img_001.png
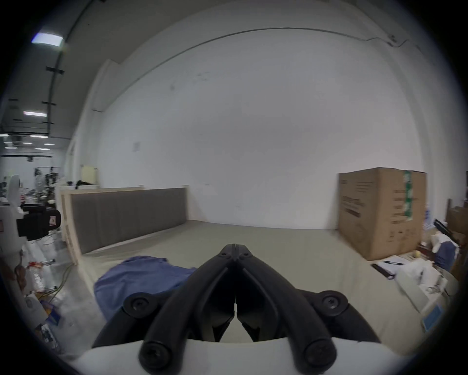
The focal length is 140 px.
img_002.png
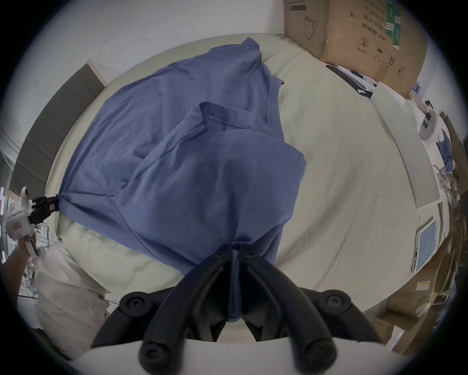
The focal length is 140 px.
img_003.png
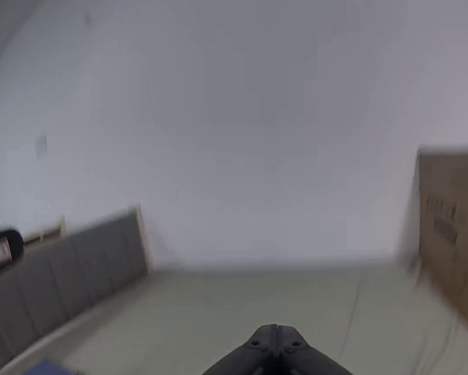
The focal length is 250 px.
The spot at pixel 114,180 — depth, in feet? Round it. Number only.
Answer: 5
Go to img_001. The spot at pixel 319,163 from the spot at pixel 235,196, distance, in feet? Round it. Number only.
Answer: 3
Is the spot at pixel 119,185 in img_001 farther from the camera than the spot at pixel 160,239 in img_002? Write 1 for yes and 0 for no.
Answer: 1
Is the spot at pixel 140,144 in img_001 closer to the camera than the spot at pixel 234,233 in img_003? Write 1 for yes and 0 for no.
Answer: 0
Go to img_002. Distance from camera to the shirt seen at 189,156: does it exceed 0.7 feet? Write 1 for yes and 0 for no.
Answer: 0
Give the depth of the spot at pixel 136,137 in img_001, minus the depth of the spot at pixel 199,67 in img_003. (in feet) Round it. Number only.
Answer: 2
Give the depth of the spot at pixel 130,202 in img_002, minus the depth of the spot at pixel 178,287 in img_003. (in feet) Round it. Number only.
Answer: -3
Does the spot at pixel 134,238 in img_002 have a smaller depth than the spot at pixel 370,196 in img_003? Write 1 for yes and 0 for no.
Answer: 1
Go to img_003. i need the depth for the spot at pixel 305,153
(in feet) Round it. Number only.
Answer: 4
